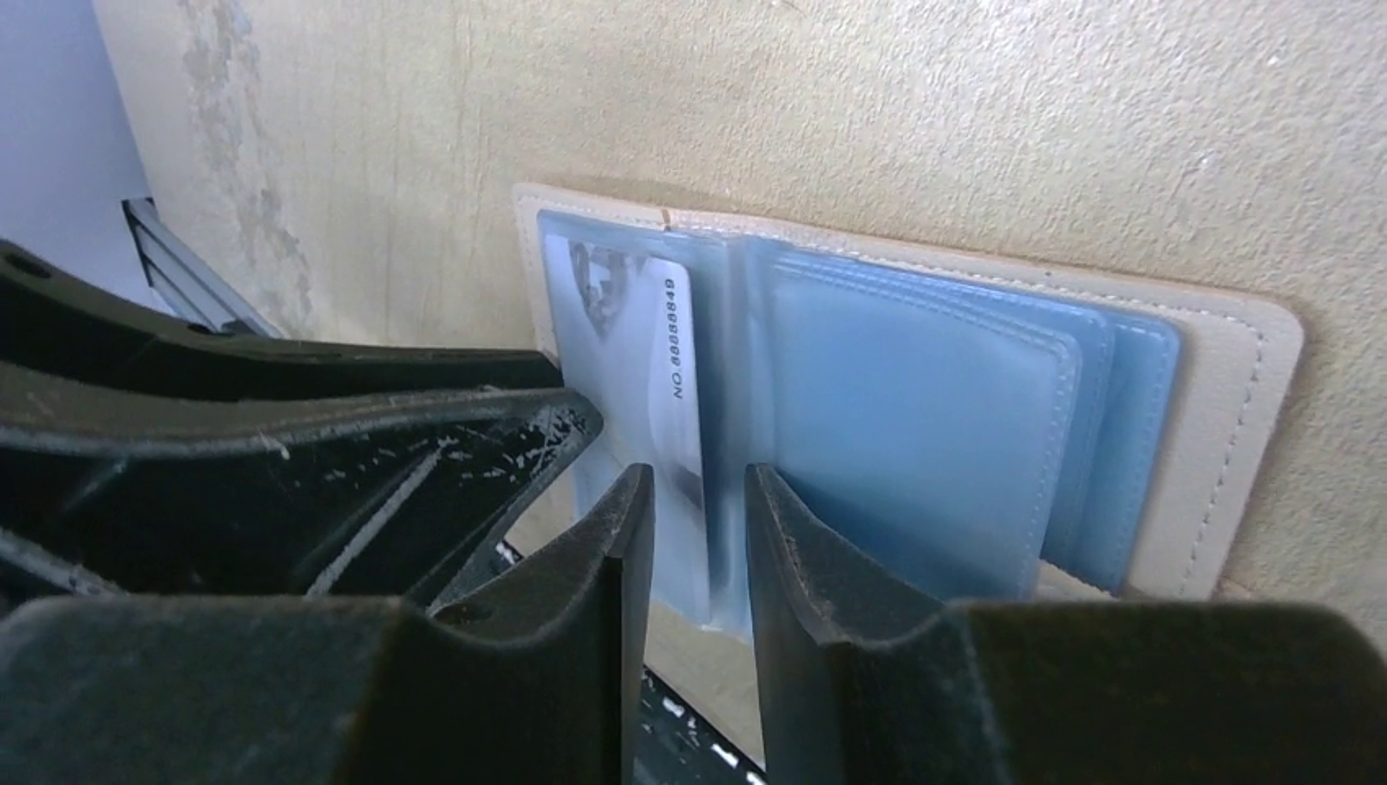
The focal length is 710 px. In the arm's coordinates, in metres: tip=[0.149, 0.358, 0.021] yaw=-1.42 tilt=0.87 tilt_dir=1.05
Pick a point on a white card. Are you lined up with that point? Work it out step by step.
White card: at (619, 293)
Spot straight below the gripper: (723, 464)
Offset right in the picture ≈ -0.029 m
Offset up in the picture ≈ 0.034 m
Picture right, in the arm's axes = (cos(yaw), sin(yaw)) = (cos(-1.42), sin(-1.42)) = (0.150, -0.989)
Picture up, in the arm's axes = (-sin(yaw), cos(yaw)) = (0.989, 0.150)
Move = offset right × picture right + offset up × picture up = -0.029 × (0.150, -0.989) + 0.034 × (0.989, 0.150) = (0.029, 0.034) m
Target = tip + move = (0.149, 0.358) + (0.029, 0.034) = (0.178, 0.392) m
Length of the move = √(0.029² + 0.034²) = 0.045 m
Lined up (within 0.02 m)? 0.045 ≥ 0.02, so no
